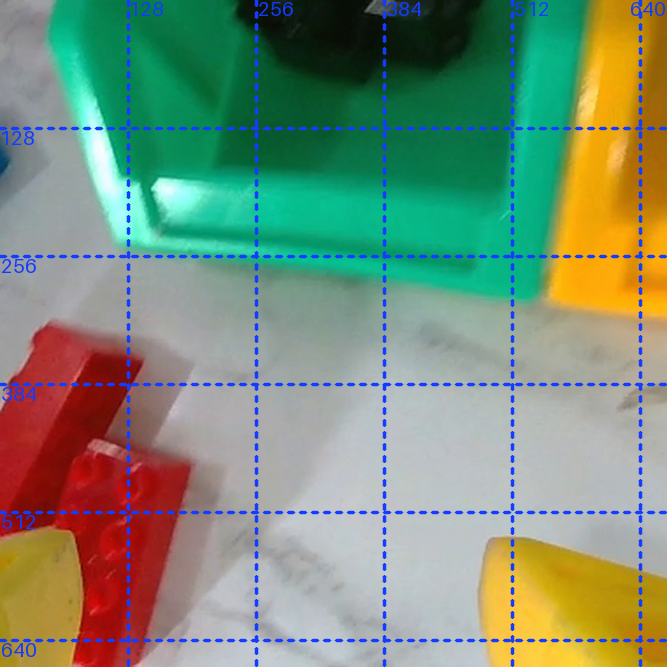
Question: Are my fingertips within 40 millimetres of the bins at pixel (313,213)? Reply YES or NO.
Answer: NO

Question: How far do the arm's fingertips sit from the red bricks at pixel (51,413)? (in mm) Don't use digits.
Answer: one hundred twenty-seven millimetres

